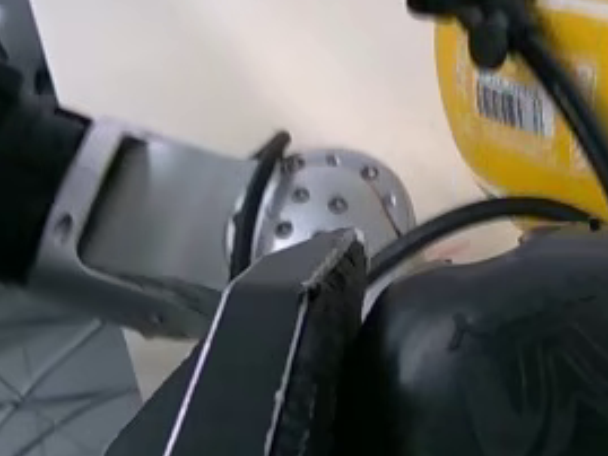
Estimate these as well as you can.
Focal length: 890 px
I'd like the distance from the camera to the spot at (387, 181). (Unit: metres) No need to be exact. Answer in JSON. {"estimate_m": 0.28}
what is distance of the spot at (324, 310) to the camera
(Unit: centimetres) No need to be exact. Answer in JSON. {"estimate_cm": 8}
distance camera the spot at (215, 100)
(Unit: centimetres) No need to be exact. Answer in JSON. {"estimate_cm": 51}
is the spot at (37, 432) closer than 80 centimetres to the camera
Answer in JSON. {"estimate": false}
